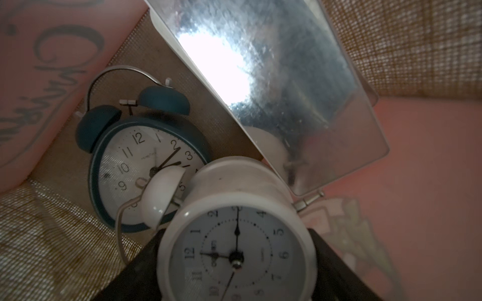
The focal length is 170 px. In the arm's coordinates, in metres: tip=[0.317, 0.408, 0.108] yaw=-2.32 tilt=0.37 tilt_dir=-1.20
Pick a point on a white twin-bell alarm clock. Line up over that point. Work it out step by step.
White twin-bell alarm clock: at (237, 247)
Spot straight below the gripper: (236, 240)
Gap right in the picture ≈ -0.001 m
Gap up in the picture ≈ 0.004 m
Picture right, in the arm's axes = (cos(yaw), sin(yaw)) = (cos(-2.32), sin(-2.32)) = (-0.681, -0.732)
Picture up, in the arm's axes = (-sin(yaw), cos(yaw)) = (0.732, -0.681)
Move = gap right × picture right + gap up × picture up = -0.001 × (-0.681, -0.732) + 0.004 × (0.732, -0.681) = (0.004, -0.002) m
Target = tip + move = (0.317, 0.408) + (0.004, -0.002) = (0.321, 0.406) m
Distance to move = √(0.004² + (-0.002)²) = 0.004 m
Lined up already (within 0.02 m)? 0.004 < 0.02, so yes
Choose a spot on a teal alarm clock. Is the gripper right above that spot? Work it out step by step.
Teal alarm clock: at (141, 161)
Spot straight below the gripper: (236, 240)
Gap right in the picture ≈ -0.064 m
Gap up in the picture ≈ 0.035 m
Picture right, in the arm's axes = (cos(yaw), sin(yaw)) = (cos(-2.32), sin(-2.32)) = (-0.681, -0.732)
Picture up, in the arm's axes = (-sin(yaw), cos(yaw)) = (0.732, -0.681)
Move = gap right × picture right + gap up × picture up = -0.064 × (-0.681, -0.732) + 0.035 × (0.732, -0.681) = (0.069, 0.023) m
Target = tip + move = (0.317, 0.408) + (0.069, 0.023) = (0.386, 0.431) m
Distance to move = √(0.069² + 0.023²) = 0.073 m
Lined up (within 0.02 m)? 0.073 ≥ 0.02, so no
